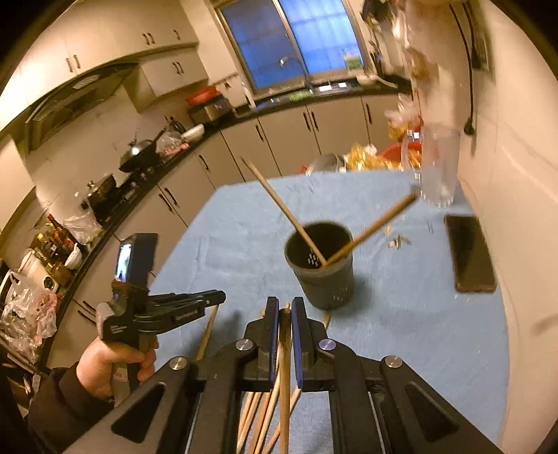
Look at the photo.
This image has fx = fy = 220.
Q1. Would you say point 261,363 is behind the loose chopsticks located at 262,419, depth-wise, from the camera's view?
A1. Nope

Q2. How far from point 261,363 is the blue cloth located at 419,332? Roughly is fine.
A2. Around 10 in

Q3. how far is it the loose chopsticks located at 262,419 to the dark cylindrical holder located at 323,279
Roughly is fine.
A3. Around 8 in

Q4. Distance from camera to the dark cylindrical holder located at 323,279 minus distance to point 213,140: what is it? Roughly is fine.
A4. Around -48 in

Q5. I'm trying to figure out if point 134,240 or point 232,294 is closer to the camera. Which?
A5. Point 134,240

